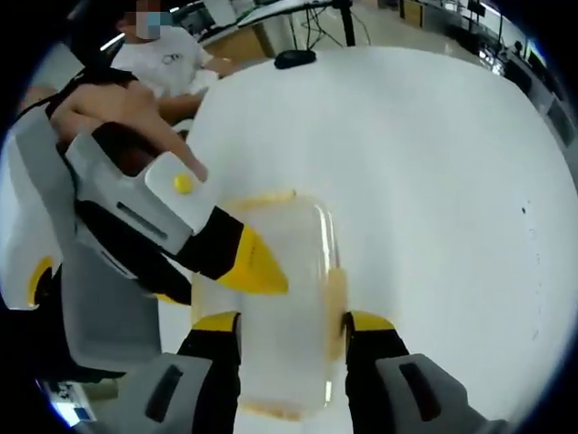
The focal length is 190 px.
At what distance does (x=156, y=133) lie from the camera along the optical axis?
79mm

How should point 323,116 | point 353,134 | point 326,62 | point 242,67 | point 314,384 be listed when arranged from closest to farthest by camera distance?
point 314,384, point 353,134, point 323,116, point 326,62, point 242,67

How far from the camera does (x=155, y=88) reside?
47.5cm

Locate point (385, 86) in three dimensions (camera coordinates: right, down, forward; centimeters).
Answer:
(17.3, -23.6, 25.6)

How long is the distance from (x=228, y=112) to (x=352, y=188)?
0.963 feet

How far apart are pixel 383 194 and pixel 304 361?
20.2 cm

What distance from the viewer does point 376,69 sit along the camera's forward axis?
280 mm

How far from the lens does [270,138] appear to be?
0.892 ft

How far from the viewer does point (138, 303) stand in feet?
0.739

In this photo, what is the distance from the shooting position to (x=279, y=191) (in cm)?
23.3

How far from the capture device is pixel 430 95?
0.226m

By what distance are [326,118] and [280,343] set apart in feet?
0.987

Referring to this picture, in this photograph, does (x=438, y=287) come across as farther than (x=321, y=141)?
No

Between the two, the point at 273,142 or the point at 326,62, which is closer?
the point at 273,142

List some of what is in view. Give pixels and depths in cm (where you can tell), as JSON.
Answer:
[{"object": "clear container", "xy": [270, 307]}, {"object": "white table", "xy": [424, 180], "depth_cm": 18.7}]

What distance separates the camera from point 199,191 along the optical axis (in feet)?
0.229

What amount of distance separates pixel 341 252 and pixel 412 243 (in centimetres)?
7.8

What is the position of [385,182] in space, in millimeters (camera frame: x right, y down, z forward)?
(112, -41, 201)
